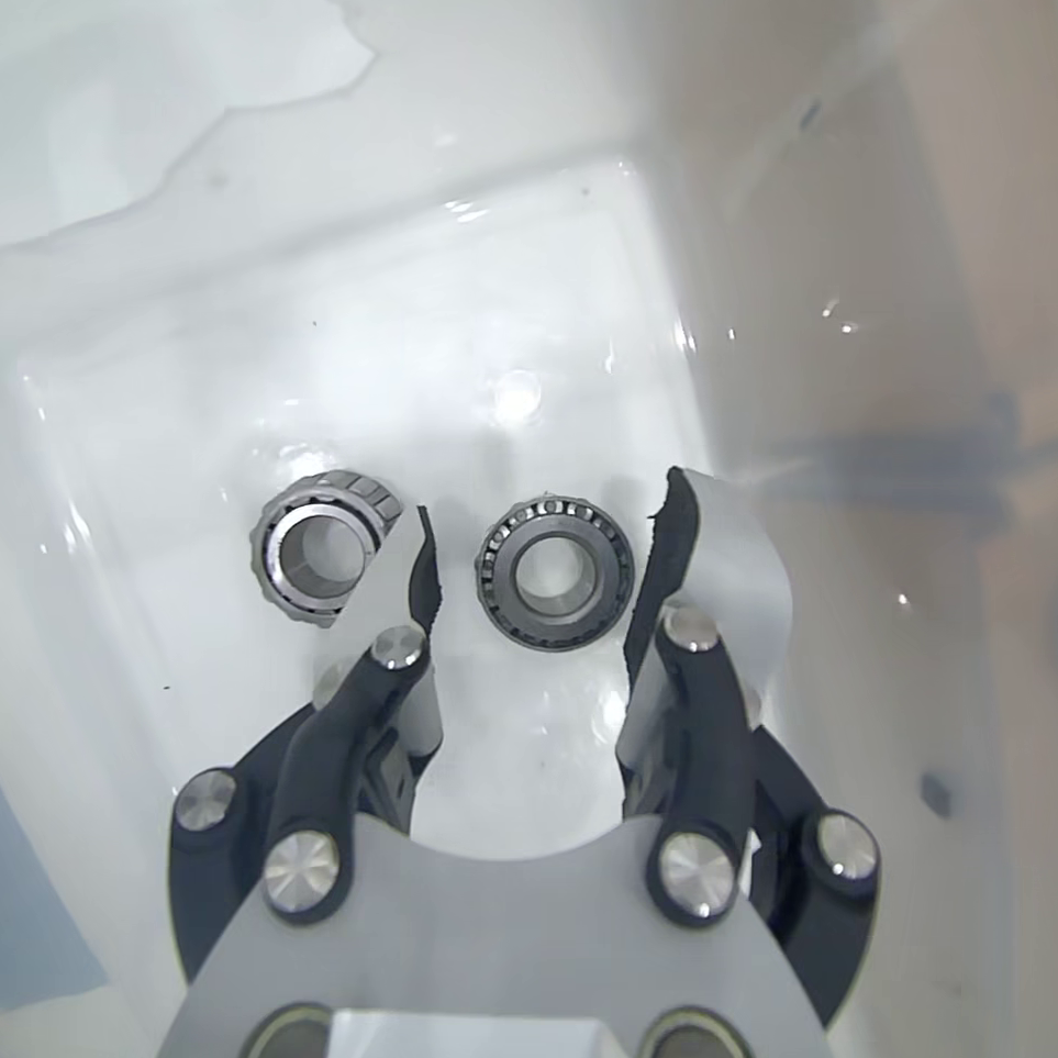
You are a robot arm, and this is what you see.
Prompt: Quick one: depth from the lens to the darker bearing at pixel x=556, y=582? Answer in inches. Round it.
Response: 5 in

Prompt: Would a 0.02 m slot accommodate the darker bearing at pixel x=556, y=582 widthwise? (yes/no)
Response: no

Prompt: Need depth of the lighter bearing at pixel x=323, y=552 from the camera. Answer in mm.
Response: 132 mm

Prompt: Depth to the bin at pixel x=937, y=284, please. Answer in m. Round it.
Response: 0.07 m

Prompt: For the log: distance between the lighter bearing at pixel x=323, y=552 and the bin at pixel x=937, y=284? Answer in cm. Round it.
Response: 13 cm

